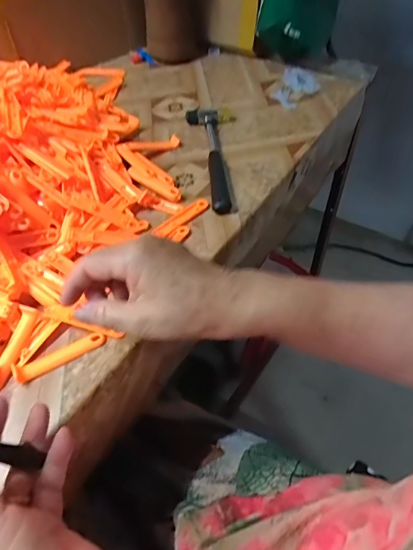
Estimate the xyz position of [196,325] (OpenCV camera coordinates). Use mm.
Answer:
(-7, 34, 273)

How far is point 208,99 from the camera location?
0.674 m

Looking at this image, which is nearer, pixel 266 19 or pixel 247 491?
pixel 247 491

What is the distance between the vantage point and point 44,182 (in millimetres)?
446

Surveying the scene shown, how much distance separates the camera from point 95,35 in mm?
752

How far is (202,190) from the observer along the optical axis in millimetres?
500

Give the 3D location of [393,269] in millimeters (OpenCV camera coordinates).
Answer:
(709, -20, 1538)

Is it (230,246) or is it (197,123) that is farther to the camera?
(197,123)

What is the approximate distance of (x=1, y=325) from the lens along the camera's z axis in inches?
14.16

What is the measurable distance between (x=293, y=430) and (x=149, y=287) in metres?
0.947

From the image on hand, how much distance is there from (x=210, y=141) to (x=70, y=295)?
0.342 metres

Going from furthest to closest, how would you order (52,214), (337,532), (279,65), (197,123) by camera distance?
1. (279,65)
2. (197,123)
3. (52,214)
4. (337,532)

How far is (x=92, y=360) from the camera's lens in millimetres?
347

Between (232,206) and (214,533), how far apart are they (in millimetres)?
337

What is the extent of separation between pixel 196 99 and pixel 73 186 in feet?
1.049

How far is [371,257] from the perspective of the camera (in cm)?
155.7

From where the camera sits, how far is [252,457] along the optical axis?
43.0 cm

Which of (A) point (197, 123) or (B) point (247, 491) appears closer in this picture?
(B) point (247, 491)

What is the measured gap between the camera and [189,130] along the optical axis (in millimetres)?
600

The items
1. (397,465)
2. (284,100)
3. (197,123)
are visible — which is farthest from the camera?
(397,465)

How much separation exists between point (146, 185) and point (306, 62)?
1.584 feet

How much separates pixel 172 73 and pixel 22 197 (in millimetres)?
459

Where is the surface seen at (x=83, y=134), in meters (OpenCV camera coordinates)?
(-0.152, -0.173, 0.500)
